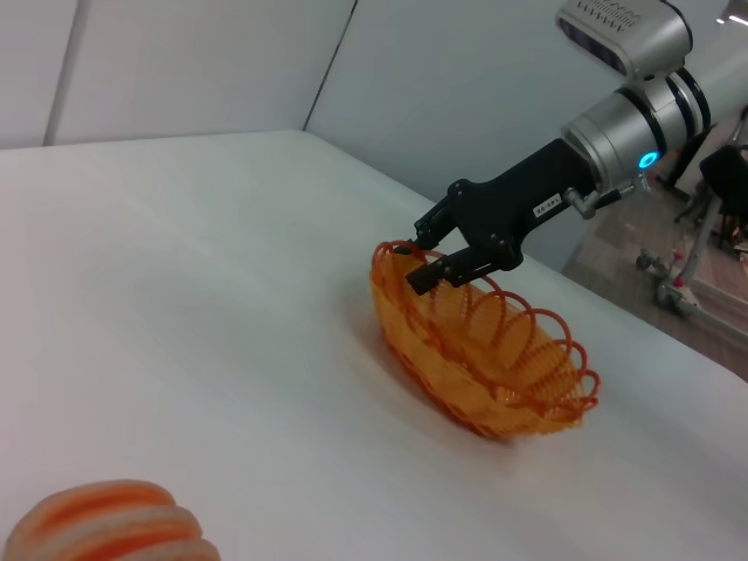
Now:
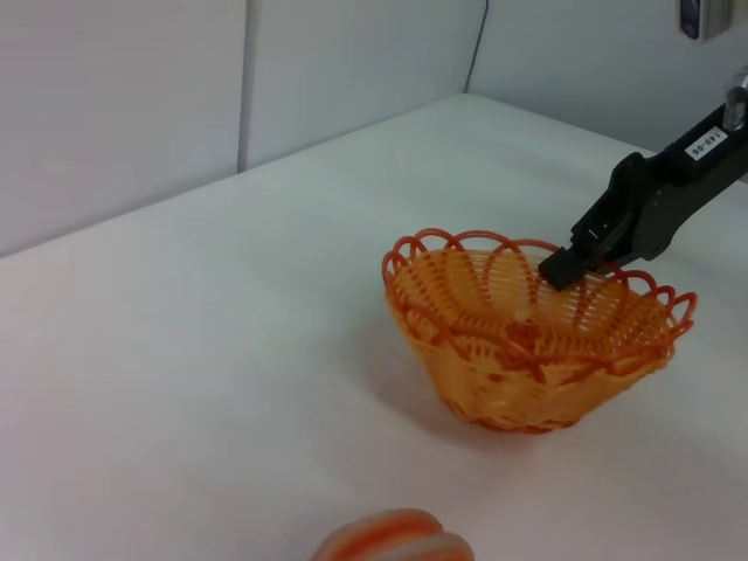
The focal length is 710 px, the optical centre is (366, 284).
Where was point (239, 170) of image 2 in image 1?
[45, 143]
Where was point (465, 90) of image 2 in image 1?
[304, 128]
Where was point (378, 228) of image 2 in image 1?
[185, 228]
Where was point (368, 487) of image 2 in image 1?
[109, 468]
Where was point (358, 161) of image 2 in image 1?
[180, 165]
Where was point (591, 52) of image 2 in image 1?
[423, 117]
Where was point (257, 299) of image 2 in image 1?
[31, 270]
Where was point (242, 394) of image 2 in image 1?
out of view
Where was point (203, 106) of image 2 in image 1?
[15, 66]
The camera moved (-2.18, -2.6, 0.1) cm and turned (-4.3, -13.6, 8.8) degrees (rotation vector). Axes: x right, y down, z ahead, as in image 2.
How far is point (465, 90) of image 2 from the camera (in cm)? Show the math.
Match in image 1: (304, 128)
Lens distortion: small
Without the rotation = (304, 128) rotated by (4.3, 13.6, -8.8) degrees = (445, 69)
Shift in y = 69 - 90 = -21 px
Pixels from centre = 69 - 284 = -215 px
Depth = (focal length * move down - pixels from centre * move ahead) / shift = (710 * (-2.6) - (-215) * 0.1) / (-21) = (-1846 - (-21.5)) / (-21) = -1824.5 / (-21) = 86.9 cm
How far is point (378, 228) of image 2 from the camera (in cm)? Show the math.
Match in image 1: (185, 228)
Lens distortion: small
Without the rotation = (185, 228) rotated by (4.3, 13.6, -8.8) degrees = (346, 192)
Shift in y = 192 - 228 = -36 px
Pixels from centre = 192 - 284 = -92 px
Depth = (focal length * move down - pixels from centre * move ahead) / shift = (710 * (-2.6) - (-92) * 0.1) / (-36) = (-1846 - (-9.2)) / (-36) = -1836.8 / (-36) = 51.0 cm
